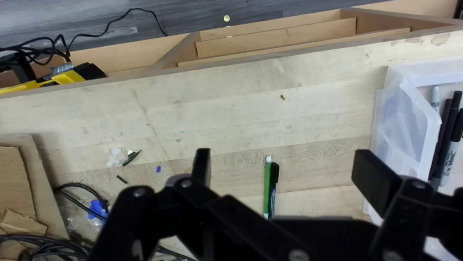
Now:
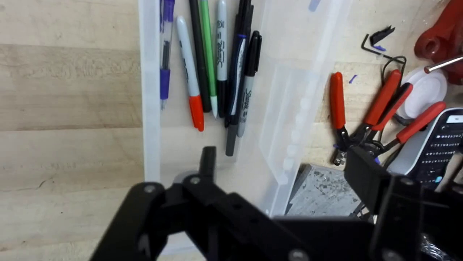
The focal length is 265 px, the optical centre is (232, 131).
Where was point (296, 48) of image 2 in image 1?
out of view
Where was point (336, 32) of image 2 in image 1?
out of view
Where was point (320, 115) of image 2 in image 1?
out of view
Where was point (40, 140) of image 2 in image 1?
[295, 197]
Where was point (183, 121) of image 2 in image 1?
hidden
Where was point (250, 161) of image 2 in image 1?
hidden
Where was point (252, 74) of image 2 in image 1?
[458, 140]
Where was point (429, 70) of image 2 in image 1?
out of view
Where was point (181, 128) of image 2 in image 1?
hidden
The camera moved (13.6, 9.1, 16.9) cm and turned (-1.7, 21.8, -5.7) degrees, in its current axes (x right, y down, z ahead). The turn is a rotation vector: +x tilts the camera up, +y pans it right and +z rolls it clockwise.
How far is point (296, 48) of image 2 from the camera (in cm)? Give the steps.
In image 1: out of view, so can't triangulate
Depth by eye ≈ 32.6 cm
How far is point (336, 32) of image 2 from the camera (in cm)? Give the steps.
In image 1: out of view, so can't triangulate
Depth by eye ≈ 21.2 cm
